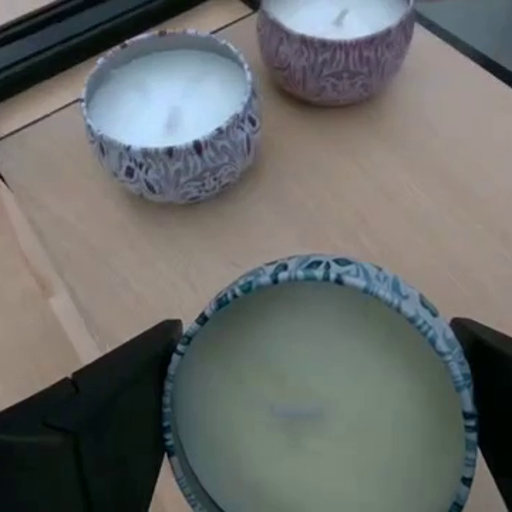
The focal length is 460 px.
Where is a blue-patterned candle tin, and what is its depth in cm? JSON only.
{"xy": [317, 377], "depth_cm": 8.9}
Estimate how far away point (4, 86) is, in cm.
41.1
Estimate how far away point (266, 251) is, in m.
0.16
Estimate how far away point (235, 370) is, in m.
0.09
